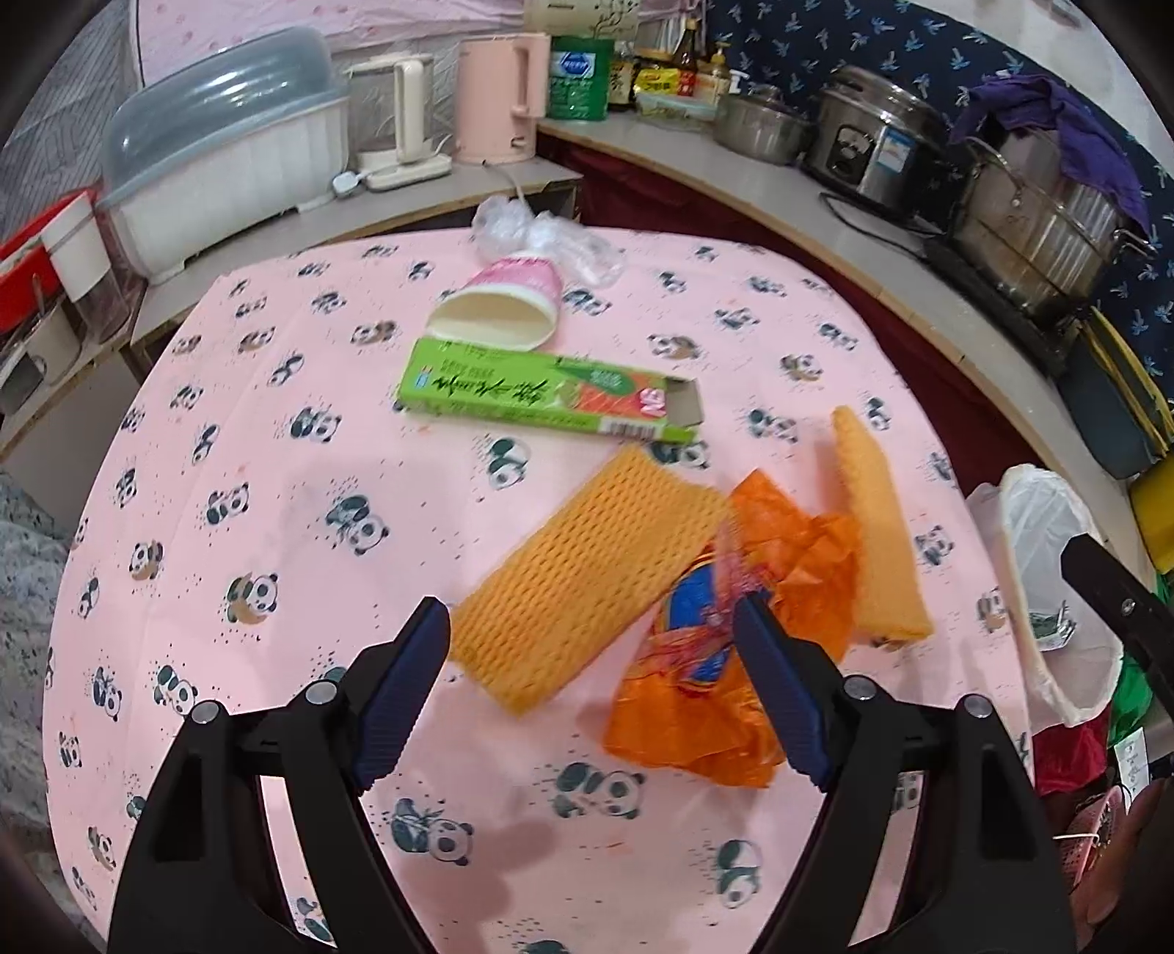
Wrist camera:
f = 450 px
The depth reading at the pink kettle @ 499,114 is 21.3 in.
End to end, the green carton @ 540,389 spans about 6.7 in.
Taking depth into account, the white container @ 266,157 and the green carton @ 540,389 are 22.2 in apart.
